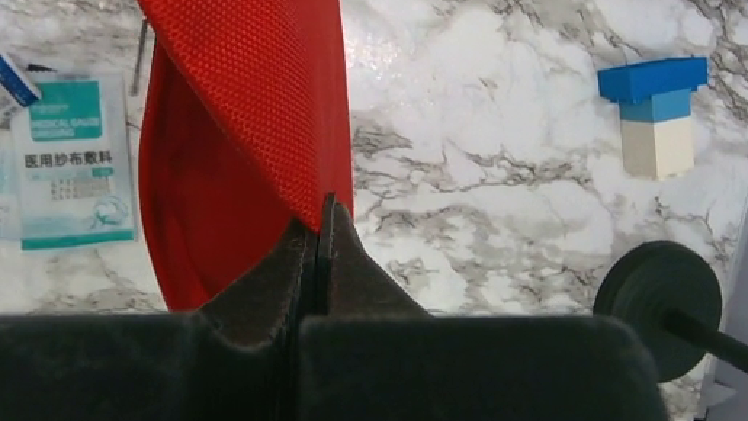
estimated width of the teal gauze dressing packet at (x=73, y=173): 0.058 m
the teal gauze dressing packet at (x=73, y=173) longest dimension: 0.095 m
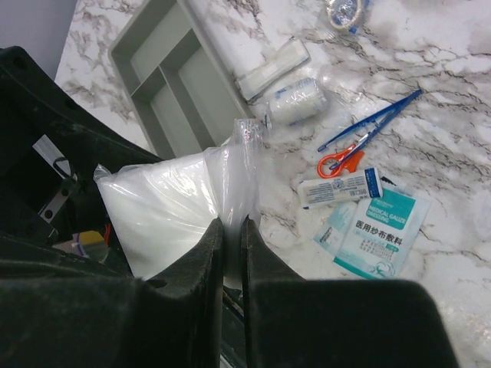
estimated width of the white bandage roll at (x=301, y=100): 0.037 m
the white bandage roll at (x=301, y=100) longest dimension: 0.062 m
